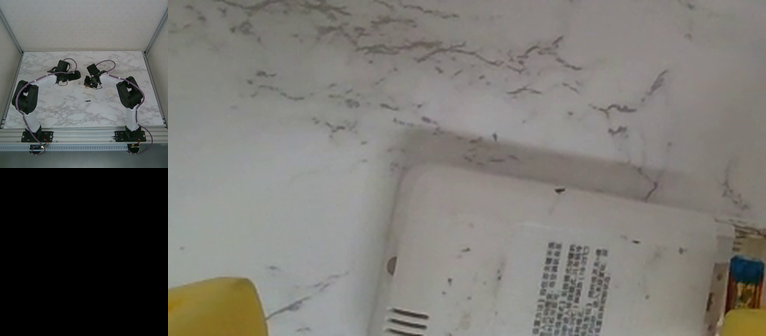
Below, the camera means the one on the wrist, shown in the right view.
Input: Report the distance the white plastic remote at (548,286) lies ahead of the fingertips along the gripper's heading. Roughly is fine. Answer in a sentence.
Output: For the fingertips to be even with the white plastic remote at (548,286), the arm must advance 0.05 meters.
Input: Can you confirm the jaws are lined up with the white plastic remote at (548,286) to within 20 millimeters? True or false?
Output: False
